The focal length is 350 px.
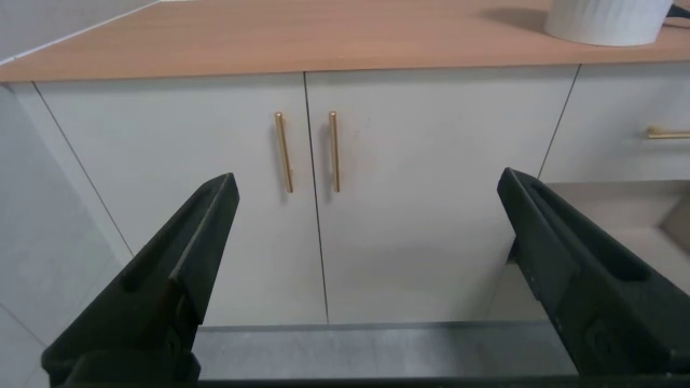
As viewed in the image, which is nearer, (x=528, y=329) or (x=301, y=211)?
(x=301, y=211)

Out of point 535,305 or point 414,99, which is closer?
point 414,99

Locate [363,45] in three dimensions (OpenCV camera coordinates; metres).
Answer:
(0.026, -0.233, 0.539)

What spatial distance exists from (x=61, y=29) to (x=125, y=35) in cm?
10.1

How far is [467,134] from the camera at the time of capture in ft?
1.906

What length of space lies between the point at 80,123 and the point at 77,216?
0.193 m

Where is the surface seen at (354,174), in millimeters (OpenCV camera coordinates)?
(13, -43, 625)

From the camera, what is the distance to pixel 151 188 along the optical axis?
0.634m

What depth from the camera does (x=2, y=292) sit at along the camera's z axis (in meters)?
0.519

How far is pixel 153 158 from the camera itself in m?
0.596

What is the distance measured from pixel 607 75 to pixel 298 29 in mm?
510

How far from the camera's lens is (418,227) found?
71.4 centimetres

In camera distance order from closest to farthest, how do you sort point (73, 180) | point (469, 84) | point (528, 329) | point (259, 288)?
point (469, 84)
point (73, 180)
point (259, 288)
point (528, 329)

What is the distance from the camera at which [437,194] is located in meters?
0.660

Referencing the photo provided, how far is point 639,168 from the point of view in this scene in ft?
2.095

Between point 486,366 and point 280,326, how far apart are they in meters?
0.572

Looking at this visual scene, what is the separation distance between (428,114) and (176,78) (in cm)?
38.2

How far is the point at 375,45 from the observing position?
53.7cm

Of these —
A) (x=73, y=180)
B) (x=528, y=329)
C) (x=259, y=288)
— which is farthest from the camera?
(x=528, y=329)

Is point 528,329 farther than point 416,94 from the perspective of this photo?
Yes

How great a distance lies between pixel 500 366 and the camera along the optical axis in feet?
3.075

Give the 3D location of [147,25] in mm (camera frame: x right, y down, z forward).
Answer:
(-407, -353, 712)

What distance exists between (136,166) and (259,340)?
0.611m
